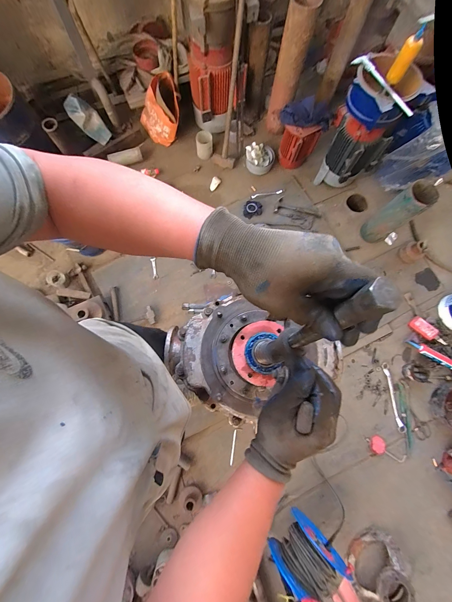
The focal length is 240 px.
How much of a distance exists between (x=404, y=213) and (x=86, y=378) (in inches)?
64.63

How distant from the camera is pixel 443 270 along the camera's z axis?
1561mm

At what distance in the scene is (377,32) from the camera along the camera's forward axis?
1523 millimetres

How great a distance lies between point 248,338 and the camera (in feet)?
1.970

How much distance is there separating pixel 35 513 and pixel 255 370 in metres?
0.446

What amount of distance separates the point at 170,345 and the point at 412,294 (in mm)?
1556

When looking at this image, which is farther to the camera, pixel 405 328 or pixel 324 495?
pixel 405 328

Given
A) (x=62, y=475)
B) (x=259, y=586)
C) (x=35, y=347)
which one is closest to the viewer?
(x=62, y=475)

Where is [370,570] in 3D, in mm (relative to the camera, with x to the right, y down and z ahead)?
(672, 1258, 1130)

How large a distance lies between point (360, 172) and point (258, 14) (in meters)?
1.011

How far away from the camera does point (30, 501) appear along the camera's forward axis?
17.7 centimetres

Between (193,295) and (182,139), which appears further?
(182,139)

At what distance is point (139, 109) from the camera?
1.627 metres

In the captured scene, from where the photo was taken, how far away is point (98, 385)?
302 millimetres

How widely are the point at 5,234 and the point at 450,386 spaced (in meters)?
1.940

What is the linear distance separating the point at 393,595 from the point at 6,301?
1.798 meters

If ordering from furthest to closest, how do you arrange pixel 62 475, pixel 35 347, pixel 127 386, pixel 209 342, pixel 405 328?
pixel 405 328, pixel 209 342, pixel 127 386, pixel 35 347, pixel 62 475

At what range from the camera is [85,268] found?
147.9cm

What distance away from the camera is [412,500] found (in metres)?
1.273

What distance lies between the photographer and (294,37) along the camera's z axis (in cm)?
126.9

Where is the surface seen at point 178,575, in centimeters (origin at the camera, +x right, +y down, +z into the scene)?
(-5.6, 32.7, 28.9)

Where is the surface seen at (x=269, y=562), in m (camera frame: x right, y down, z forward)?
(0.219, 1.334, 1.235)

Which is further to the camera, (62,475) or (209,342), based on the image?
(209,342)
